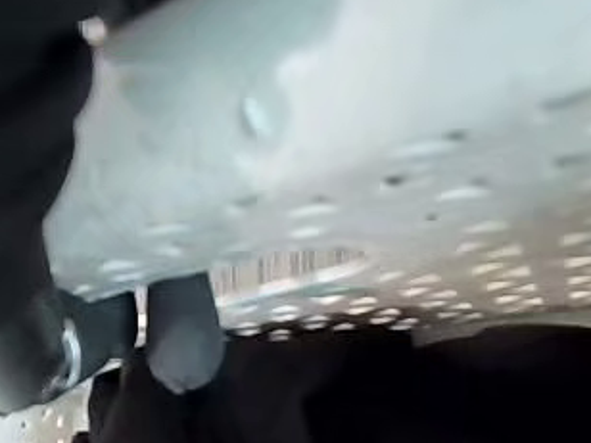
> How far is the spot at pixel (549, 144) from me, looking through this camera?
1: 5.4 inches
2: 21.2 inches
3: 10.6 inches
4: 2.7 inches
4
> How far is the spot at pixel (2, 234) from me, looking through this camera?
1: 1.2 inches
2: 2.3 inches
2
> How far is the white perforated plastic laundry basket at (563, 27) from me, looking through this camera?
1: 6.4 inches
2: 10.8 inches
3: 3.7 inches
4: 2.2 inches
4
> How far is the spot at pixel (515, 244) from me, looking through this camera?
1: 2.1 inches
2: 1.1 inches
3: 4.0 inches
3
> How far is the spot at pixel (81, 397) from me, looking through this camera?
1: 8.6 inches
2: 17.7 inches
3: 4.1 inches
1
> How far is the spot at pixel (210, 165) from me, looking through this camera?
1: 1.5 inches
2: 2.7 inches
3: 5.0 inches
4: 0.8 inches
2
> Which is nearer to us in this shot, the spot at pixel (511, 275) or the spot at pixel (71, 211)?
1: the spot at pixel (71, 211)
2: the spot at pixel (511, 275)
1
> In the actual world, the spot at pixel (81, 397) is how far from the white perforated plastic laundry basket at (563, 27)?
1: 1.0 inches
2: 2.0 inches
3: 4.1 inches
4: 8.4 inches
4
